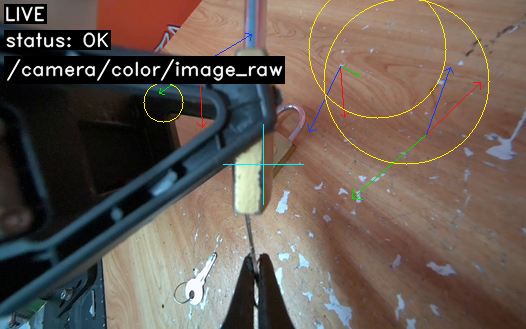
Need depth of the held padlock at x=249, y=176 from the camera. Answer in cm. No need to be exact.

5 centimeters.

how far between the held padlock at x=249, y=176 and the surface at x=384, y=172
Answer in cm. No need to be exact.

13 centimeters.

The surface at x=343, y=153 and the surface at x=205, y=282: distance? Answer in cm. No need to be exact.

16 centimeters.

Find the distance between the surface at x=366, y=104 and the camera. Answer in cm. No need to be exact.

16 centimeters.

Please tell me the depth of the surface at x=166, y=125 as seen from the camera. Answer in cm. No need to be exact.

11 centimeters.

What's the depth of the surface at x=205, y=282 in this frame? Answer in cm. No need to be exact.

17 centimeters.

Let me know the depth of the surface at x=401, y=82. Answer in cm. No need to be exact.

15 centimeters.

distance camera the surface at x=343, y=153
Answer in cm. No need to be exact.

15 centimeters.

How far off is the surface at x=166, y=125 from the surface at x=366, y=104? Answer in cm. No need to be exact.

16 centimeters.

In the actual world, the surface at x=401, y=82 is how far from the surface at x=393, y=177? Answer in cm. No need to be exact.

8 centimeters.

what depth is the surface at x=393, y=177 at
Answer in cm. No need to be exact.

13 centimeters.

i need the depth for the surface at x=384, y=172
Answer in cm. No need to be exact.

14 centimeters.

